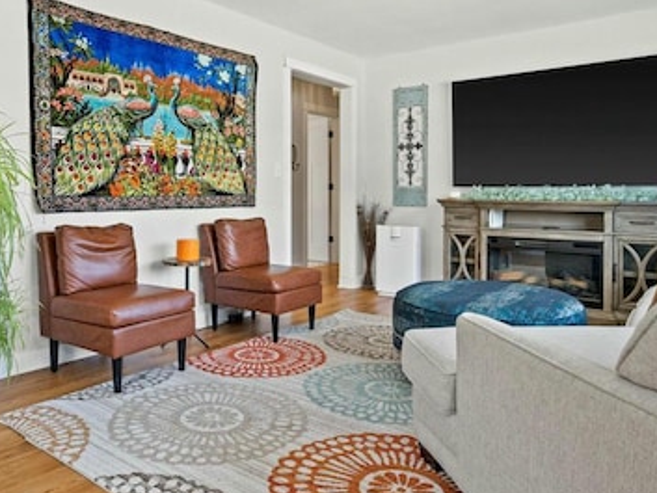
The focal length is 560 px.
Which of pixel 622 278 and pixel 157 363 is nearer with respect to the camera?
pixel 157 363

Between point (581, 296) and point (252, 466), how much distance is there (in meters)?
3.76

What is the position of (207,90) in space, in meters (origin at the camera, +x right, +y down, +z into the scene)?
(-0.94, -1.21, 4.18)

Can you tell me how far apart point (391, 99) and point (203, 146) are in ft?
8.46

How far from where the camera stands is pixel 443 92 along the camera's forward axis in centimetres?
576

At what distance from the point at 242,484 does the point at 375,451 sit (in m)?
0.56

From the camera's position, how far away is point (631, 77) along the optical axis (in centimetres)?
483

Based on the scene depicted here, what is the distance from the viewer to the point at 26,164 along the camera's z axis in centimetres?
305

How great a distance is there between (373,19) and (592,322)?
3026mm

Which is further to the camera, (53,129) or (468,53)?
(468,53)

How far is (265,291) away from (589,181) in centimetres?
305

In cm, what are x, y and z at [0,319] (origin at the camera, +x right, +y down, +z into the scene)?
(-171, 38, 279)

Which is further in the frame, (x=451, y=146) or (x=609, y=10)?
(x=451, y=146)

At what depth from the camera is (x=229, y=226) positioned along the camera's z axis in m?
4.12

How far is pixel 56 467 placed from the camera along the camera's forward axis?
6.84ft

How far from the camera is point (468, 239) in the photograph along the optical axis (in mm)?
5355

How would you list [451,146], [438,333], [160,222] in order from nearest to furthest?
[438,333]
[160,222]
[451,146]

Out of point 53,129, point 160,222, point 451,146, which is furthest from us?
point 451,146

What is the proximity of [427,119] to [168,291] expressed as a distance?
3678mm

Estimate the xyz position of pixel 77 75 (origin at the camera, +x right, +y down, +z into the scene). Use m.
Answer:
(-1.56, -1.06, 3.26)

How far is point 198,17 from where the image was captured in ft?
13.5

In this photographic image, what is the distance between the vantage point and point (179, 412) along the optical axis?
261 cm

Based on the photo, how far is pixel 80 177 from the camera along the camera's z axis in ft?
10.9
